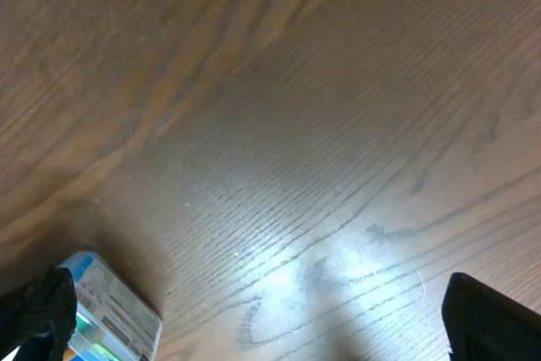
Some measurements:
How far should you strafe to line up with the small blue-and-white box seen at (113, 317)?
It's 12.2 centimeters left.
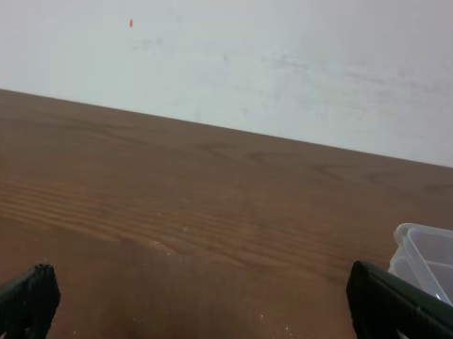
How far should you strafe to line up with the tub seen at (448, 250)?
It's 21.1 centimeters right.
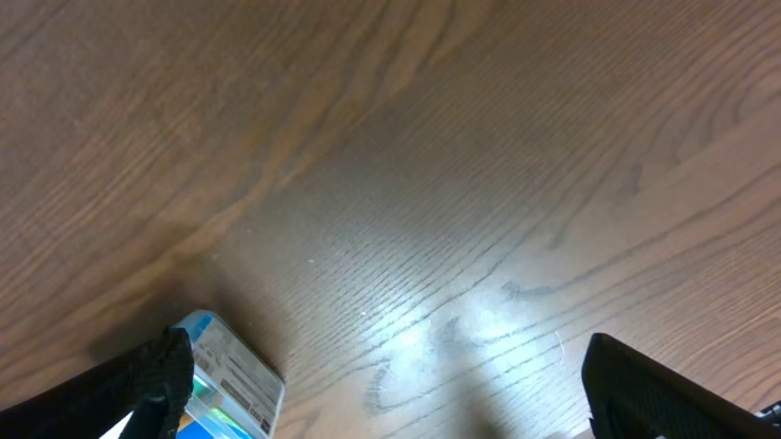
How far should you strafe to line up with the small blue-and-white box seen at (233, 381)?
It's 12.2 centimeters left.
